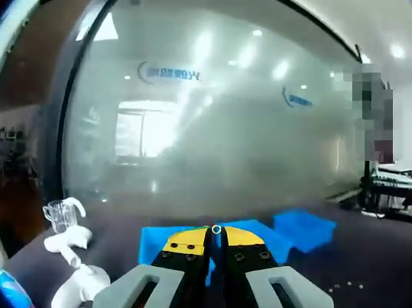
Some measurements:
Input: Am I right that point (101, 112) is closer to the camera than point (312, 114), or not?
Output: Yes.
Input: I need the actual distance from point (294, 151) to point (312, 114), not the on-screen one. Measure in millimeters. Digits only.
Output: 276
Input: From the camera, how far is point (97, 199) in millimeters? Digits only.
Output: 484
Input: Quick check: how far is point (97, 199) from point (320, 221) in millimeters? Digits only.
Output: 736
